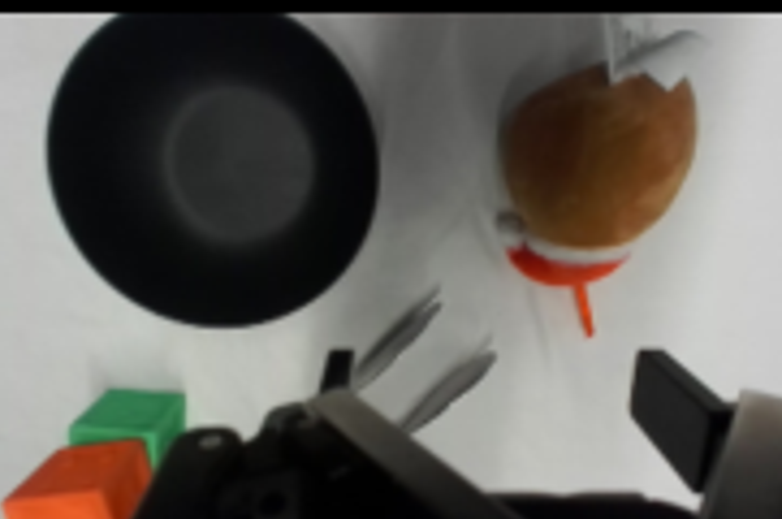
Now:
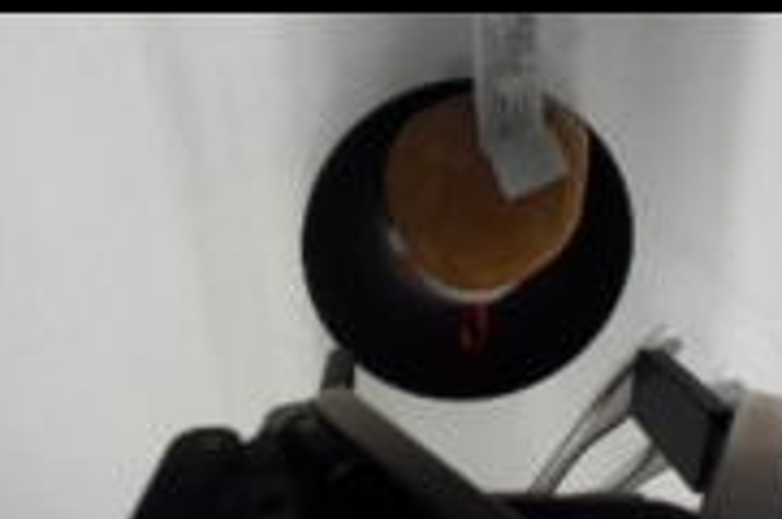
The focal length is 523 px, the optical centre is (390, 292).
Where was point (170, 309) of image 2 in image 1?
out of view
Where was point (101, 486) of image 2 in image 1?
out of view
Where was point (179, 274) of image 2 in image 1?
out of view
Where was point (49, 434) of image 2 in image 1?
out of view
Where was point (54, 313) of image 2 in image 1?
out of view
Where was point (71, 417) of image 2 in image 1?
out of view
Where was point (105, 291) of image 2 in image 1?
out of view
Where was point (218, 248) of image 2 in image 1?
out of view
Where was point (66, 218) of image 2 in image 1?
out of view
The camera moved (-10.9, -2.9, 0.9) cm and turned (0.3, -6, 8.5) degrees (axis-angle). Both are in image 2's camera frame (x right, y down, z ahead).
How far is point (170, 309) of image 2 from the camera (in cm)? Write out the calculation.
In image 1: out of view, so can't triangulate
Depth ≈ 35.1 cm
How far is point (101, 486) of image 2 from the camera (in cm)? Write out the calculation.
In image 1: out of view, so can't triangulate
Depth ≈ 39.2 cm
